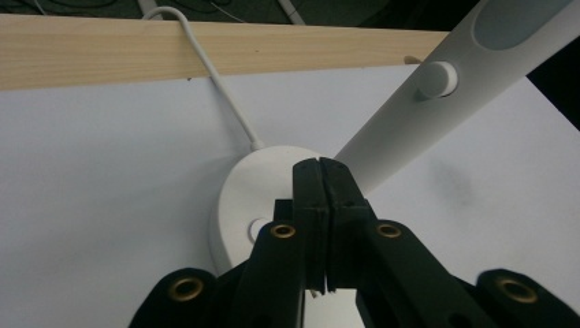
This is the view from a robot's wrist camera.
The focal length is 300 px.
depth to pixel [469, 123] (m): 0.37
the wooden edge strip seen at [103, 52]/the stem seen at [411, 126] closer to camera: stem
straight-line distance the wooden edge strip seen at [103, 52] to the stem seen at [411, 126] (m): 0.26
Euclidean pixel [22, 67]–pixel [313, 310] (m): 0.25
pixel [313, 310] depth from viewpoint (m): 0.14
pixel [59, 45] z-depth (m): 0.23
